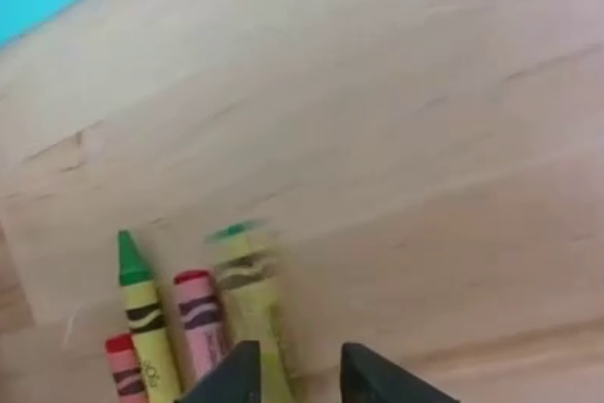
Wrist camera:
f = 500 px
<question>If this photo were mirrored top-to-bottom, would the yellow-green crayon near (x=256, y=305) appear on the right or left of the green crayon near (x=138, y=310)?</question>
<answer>Right</answer>
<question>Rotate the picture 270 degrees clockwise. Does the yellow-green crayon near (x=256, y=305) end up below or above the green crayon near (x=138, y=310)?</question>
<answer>Above</answer>
